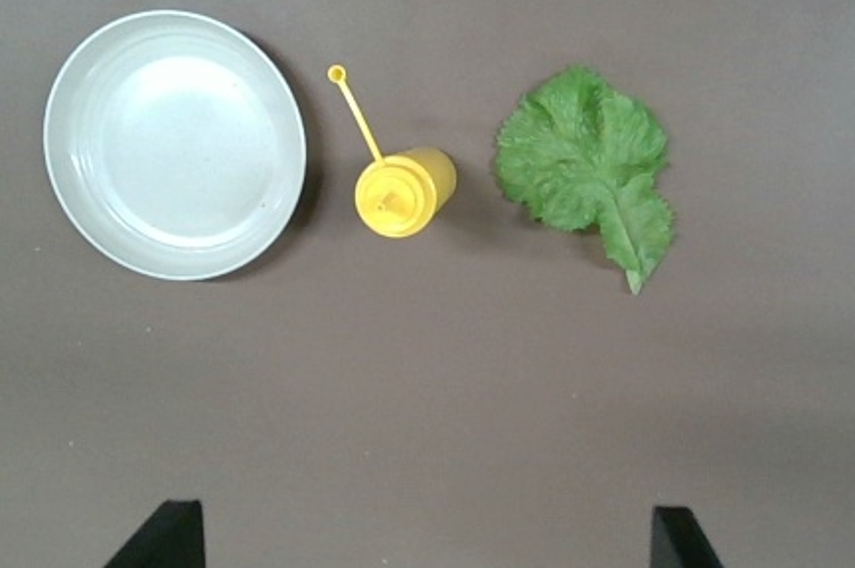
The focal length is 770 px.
Which side of the green lettuce leaf is the midpoint between the yellow squeeze bottle at <403, 188> and the green lettuce leaf, left or right?

left

As the camera sees it, on which side, right or left, is the green lettuce leaf free to be touched without a sideways swipe also catching the yellow squeeze bottle at <403, 188>?

right

